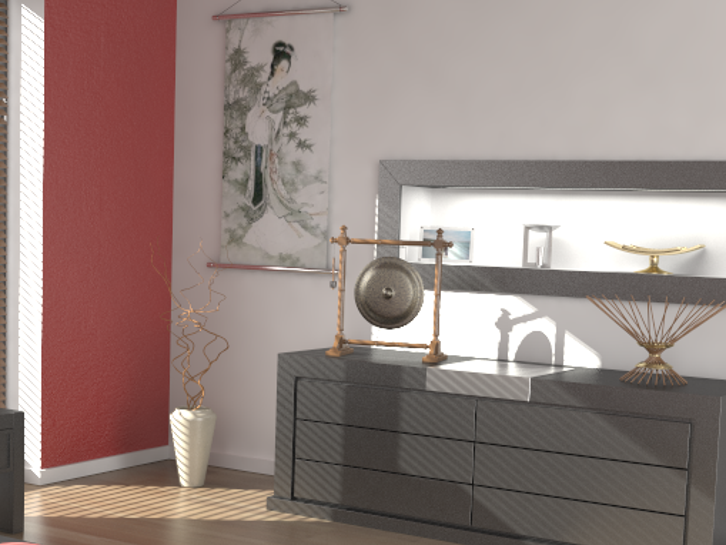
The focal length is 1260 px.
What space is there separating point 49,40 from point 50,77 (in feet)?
0.47

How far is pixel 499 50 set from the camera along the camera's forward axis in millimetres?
4930

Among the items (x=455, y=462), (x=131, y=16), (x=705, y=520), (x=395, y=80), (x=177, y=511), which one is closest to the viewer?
(x=705, y=520)

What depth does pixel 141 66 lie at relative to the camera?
18.3 feet

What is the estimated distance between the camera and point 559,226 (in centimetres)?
496

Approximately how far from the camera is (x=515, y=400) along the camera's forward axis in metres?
4.31

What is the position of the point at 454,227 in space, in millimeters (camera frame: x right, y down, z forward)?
(373, -182, 5190)

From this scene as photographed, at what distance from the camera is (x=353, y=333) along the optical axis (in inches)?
208

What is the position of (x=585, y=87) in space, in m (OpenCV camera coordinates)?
(0.83, -0.68, 4.75)

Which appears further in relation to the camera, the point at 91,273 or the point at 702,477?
the point at 91,273

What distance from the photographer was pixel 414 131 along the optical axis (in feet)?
16.8

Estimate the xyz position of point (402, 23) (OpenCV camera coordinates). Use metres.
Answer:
(0.16, -1.00, 5.16)

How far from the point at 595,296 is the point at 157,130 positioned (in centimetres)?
215

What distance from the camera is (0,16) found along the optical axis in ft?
16.8

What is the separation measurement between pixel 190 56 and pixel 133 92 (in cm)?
34

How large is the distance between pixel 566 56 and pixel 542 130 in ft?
0.94

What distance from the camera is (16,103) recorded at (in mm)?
5185

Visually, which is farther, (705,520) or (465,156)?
(465,156)

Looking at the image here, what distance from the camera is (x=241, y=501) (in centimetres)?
496

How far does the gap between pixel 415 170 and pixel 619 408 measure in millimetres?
1463

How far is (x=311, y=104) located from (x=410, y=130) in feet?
1.59

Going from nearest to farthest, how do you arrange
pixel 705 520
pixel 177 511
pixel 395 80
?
pixel 705 520 < pixel 177 511 < pixel 395 80

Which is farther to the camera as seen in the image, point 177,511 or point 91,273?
point 91,273
